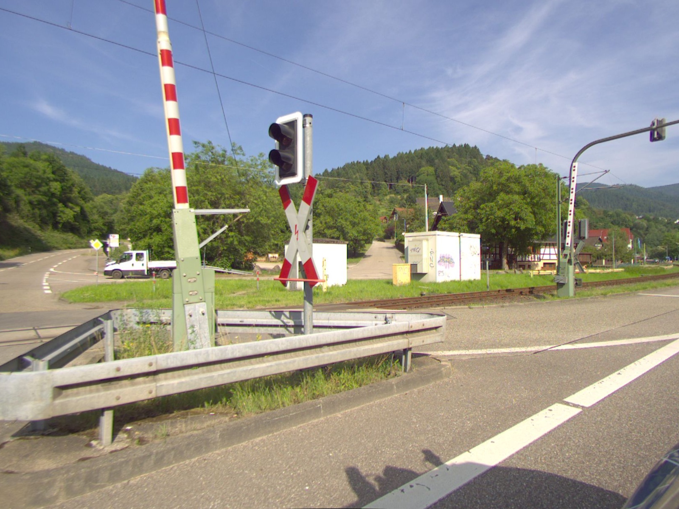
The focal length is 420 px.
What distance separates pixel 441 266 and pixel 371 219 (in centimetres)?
4659

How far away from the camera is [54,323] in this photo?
929 centimetres

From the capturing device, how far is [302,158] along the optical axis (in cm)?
480

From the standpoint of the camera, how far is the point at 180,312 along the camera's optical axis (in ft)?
36.8

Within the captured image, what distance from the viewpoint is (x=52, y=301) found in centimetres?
1617

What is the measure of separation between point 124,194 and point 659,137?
61283 mm

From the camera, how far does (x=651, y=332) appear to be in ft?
27.2

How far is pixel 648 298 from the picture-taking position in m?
15.1

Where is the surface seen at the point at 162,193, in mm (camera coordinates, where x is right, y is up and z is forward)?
(-15904, 5253, 37679)

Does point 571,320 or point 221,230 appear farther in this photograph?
point 571,320

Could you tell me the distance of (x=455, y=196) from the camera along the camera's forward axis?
49546mm

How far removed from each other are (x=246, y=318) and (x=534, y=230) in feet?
144

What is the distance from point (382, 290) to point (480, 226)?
29.5 metres

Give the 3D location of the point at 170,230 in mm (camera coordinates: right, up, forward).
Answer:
(-15604, 2188, 38752)

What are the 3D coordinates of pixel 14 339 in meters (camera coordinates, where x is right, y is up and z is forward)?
(-5.51, -1.39, 7.13)

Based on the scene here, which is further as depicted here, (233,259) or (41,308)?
(233,259)

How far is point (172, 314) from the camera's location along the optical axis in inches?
427

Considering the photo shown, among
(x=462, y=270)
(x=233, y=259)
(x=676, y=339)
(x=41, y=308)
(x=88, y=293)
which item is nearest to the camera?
(x=676, y=339)

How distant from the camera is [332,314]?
34.4ft

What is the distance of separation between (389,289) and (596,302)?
8.17 m

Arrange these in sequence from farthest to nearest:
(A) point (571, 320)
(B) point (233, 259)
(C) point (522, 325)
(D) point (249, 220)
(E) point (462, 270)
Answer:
1. (B) point (233, 259)
2. (D) point (249, 220)
3. (E) point (462, 270)
4. (A) point (571, 320)
5. (C) point (522, 325)

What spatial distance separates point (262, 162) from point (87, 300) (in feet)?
90.6
